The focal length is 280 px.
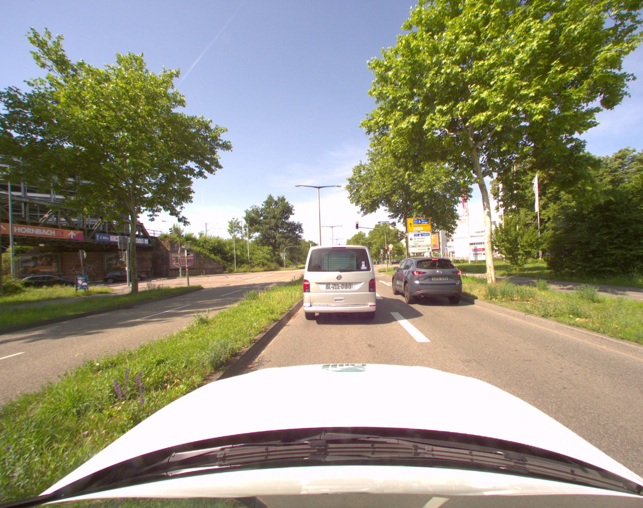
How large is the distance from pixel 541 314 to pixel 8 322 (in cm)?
1480

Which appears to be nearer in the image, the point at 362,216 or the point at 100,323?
the point at 100,323

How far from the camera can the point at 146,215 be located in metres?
19.9

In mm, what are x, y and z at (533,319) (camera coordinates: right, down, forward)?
(5079, 1548, 6208)

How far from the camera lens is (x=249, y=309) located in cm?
756

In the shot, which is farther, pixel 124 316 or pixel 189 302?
pixel 189 302

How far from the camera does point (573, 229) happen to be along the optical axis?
1456 cm

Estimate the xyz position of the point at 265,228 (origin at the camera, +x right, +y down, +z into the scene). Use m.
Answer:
(-15.10, -6.93, 76.85)

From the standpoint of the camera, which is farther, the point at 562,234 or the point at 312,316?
the point at 562,234

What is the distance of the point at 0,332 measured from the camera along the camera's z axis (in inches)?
322

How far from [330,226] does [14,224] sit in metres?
50.8

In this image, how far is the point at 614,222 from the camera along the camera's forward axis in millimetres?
12230

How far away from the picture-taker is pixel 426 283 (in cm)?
868

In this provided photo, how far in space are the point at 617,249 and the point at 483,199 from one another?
7877 mm

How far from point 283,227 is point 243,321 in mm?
73059

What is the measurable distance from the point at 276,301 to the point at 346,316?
2.59m

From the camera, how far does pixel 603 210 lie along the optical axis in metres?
12.8

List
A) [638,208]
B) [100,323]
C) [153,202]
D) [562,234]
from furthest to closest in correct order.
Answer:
[153,202]
[562,234]
[638,208]
[100,323]

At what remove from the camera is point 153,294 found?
50.9ft

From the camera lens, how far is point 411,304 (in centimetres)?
939

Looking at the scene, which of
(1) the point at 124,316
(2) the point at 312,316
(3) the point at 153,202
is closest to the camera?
(2) the point at 312,316

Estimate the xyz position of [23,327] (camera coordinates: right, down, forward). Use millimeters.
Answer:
(-8772, 2159, 8752)

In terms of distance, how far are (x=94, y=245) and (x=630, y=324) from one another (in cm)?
5254
